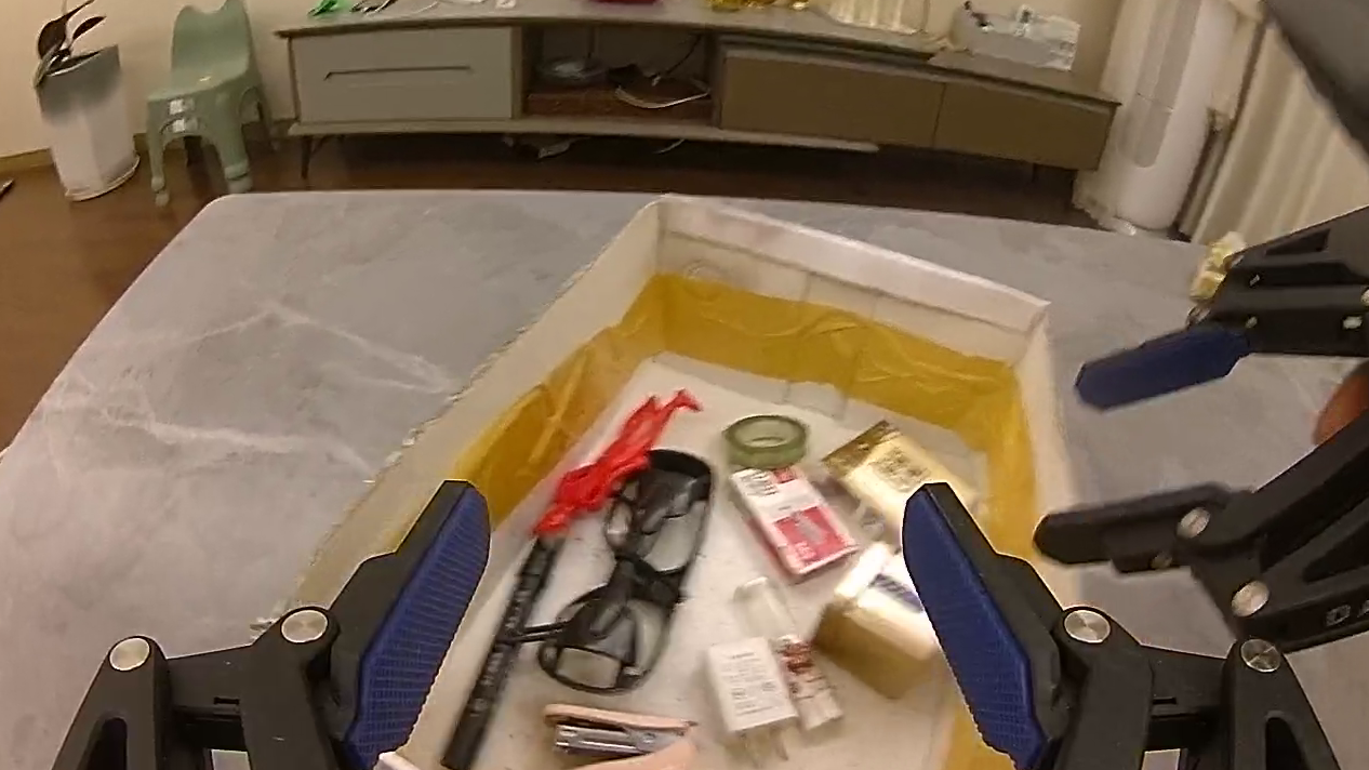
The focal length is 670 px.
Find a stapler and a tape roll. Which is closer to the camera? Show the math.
Stapler: pixel (620, 752), depth: about 22.3 cm
Tape roll: pixel (766, 438), depth: about 37.4 cm
Compare the depths: 22.3 < 37.4
Closer to the camera: stapler
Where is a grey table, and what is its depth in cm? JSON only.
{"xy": [187, 358], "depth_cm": 39.0}
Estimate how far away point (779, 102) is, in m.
1.56
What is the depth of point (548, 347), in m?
0.28
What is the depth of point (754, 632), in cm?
28.8
